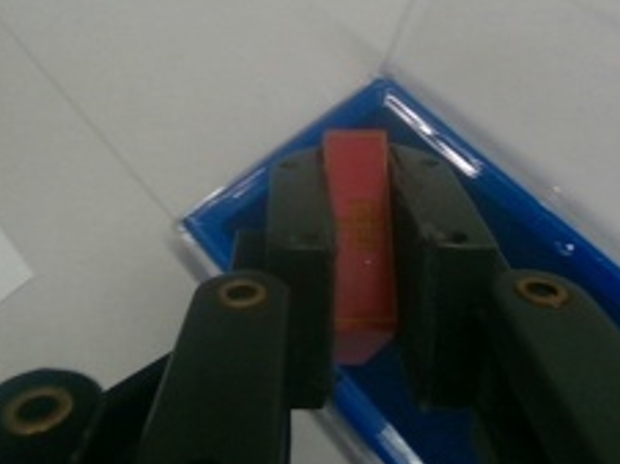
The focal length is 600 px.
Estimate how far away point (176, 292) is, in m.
0.18
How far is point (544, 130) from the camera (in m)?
0.20
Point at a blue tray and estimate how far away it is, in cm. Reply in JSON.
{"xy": [555, 248], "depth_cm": 16.6}
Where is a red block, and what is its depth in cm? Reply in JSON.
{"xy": [358, 234], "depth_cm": 9.5}
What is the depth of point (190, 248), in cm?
18.7
